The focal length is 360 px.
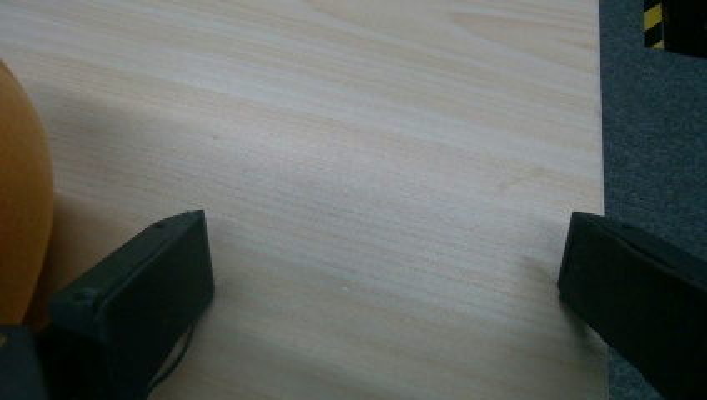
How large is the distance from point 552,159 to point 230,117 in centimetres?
11.0

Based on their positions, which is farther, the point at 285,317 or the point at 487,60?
the point at 487,60

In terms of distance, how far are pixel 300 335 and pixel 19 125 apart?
77mm

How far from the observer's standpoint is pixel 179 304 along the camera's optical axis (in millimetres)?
72

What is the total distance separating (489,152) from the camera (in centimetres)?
12.0

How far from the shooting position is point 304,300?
9.9cm

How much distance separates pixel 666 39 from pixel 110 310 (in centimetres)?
142.8

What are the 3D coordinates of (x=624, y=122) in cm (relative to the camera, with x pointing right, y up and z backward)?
(71.1, 20.2, -94.1)

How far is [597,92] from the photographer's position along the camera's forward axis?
0.431 feet

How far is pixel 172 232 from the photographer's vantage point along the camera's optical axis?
0.239 feet

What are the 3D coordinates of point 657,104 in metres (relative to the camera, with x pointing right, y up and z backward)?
(0.816, 0.256, -0.963)

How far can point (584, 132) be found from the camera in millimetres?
123

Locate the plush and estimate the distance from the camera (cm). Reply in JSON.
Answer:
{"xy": [20, 192], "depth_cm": 7.0}

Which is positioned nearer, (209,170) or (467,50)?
(209,170)

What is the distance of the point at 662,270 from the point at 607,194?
3.157 feet

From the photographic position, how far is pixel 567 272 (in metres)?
0.085

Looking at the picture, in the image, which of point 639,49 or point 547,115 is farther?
point 639,49

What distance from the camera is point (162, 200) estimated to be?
0.369ft
